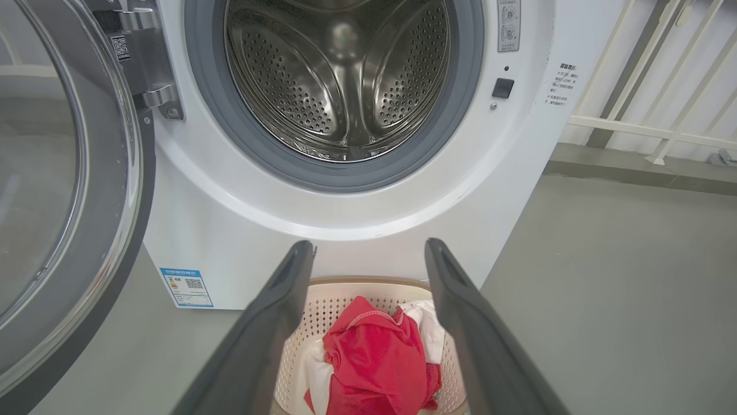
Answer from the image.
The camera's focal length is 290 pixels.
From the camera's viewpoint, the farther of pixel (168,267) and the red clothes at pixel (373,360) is pixel (168,267).
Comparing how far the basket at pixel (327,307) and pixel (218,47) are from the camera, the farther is the basket at pixel (327,307).
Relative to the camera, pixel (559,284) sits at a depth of 72.9 cm.
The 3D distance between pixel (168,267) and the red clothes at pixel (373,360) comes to 38.8 cm.
